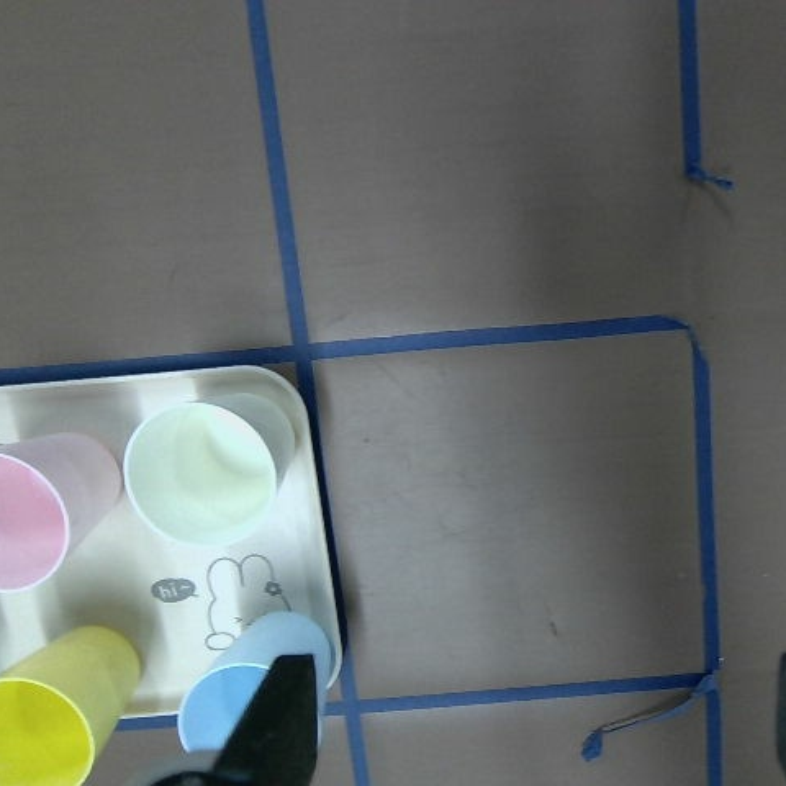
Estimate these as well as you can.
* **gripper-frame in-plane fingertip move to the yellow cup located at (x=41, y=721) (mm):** 289 left, 172 down
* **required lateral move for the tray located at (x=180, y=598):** left
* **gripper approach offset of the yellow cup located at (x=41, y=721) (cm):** 27.7
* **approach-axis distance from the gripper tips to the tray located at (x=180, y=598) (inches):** 12.4
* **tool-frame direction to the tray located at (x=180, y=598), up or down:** down
